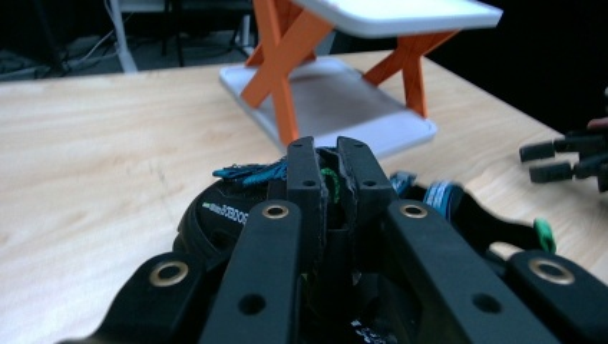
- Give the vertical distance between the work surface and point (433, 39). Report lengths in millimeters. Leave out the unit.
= 121
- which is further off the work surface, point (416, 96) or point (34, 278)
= point (416, 96)
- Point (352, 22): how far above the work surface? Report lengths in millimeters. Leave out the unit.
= 168
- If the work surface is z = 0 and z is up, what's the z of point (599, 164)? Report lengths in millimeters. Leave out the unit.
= 71
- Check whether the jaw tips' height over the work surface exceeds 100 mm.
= yes
